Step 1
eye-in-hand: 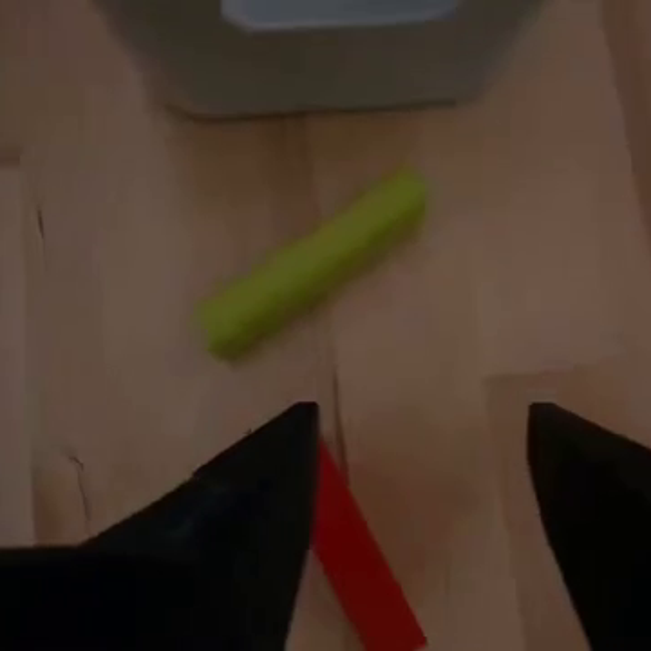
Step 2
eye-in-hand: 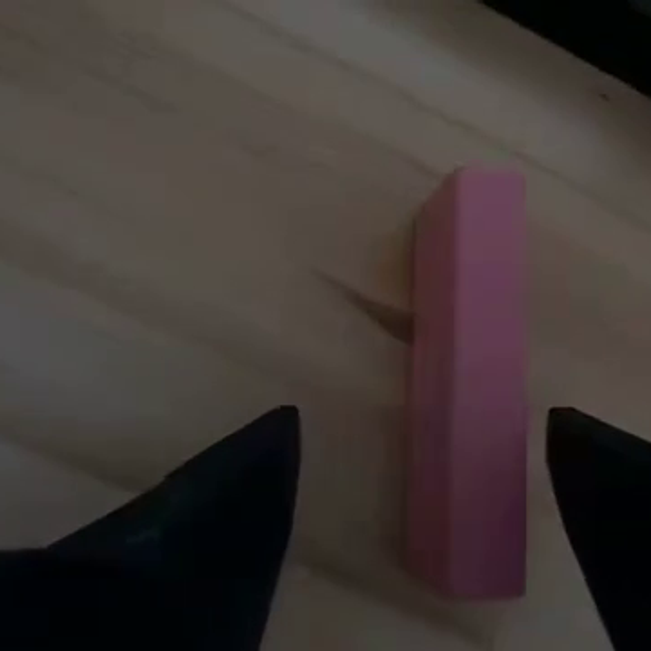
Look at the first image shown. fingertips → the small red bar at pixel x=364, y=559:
7 cm.
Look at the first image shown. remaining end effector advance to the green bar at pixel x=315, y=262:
7 cm.
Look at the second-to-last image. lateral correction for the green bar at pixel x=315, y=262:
Left.
